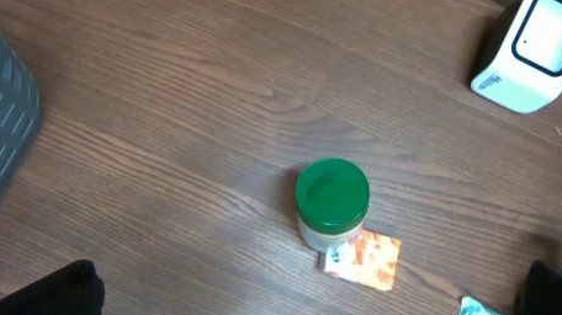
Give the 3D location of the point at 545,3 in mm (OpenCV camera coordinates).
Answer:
(300, -175, 433)

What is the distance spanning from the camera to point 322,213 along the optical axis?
0.346 metres

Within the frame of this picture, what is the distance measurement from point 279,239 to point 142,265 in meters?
0.138

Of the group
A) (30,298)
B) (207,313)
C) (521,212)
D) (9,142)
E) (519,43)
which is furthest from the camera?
(521,212)

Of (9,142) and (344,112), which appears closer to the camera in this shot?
(9,142)

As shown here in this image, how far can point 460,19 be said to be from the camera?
1.685 feet

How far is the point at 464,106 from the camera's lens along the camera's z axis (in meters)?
0.489

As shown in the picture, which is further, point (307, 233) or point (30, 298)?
point (307, 233)

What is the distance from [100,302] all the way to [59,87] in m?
0.395

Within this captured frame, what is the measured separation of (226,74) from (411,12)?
25.3 cm

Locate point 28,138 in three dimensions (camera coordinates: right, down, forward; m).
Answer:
(-0.241, -0.019, 0.388)

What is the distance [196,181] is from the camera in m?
0.426

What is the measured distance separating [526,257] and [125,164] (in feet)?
1.524

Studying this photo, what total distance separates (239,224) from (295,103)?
0.148 m

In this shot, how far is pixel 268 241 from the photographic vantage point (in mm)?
424

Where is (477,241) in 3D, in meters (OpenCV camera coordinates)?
(0.227, 0.097, 0.456)

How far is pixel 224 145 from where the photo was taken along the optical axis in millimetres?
438

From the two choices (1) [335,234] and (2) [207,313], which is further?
(2) [207,313]

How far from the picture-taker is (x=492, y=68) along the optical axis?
445 mm

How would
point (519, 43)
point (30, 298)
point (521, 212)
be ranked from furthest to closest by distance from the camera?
point (521, 212) → point (519, 43) → point (30, 298)

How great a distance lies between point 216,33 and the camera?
1.517ft

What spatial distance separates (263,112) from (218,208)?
0.382 feet

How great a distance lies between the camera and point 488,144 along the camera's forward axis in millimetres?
483
